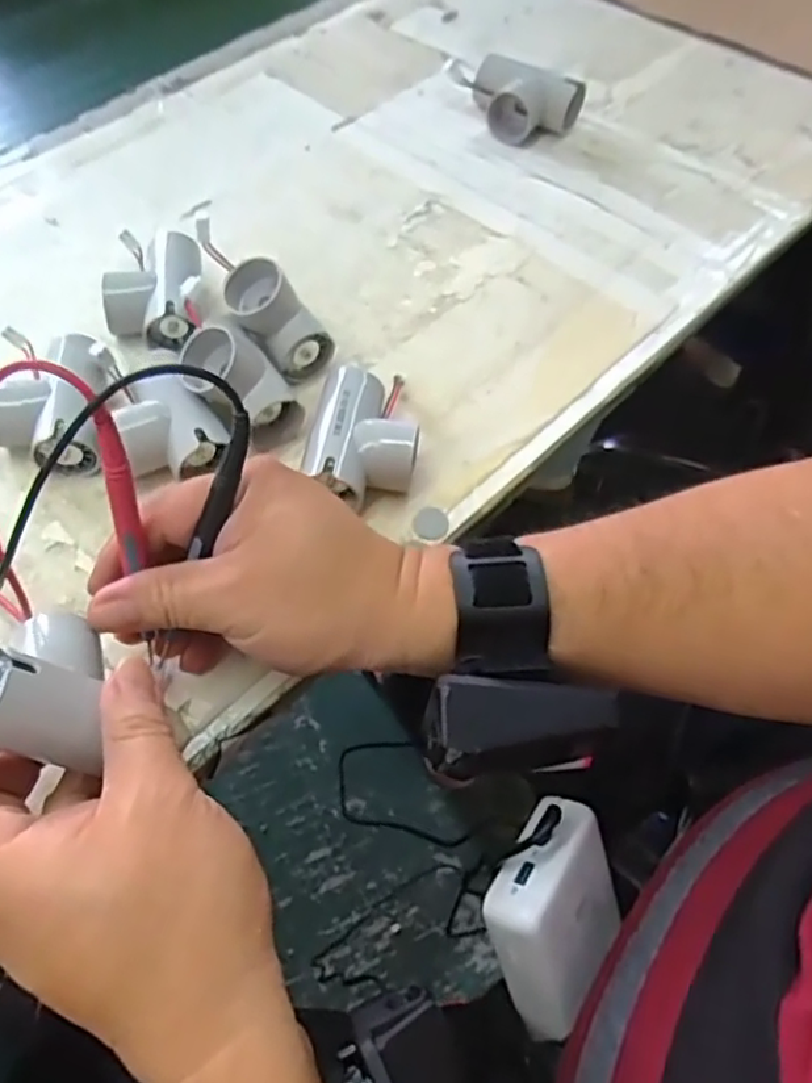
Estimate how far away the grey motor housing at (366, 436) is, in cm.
40.6
